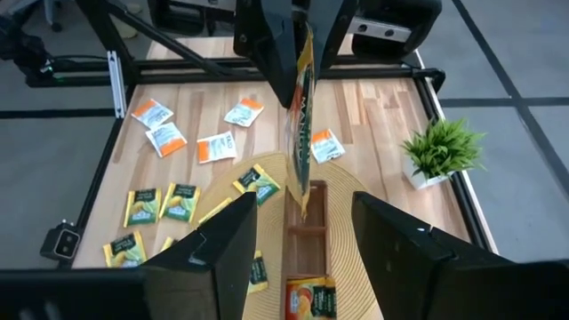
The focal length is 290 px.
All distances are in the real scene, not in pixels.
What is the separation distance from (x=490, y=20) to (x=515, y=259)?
190.8 cm

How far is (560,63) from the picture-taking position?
6.471 feet

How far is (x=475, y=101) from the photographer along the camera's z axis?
1.81m

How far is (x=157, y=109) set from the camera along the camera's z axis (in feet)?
2.29

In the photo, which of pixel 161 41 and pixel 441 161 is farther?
pixel 161 41

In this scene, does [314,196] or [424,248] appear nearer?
[424,248]

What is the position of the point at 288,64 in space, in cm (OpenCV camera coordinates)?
(0.3, -4.8, 14.9)

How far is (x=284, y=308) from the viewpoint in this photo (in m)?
0.43

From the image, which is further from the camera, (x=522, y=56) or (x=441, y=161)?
(x=522, y=56)

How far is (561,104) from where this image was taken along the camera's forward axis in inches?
70.01

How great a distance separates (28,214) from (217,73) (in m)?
1.39

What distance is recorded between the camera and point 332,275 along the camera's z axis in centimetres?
45.2

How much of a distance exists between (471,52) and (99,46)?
2.72 metres

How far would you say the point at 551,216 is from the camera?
140.3 centimetres

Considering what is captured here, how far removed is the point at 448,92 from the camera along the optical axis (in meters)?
1.86

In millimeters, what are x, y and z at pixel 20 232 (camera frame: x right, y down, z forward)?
(-1259, 357, 1376)

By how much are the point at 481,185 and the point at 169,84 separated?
1568 mm
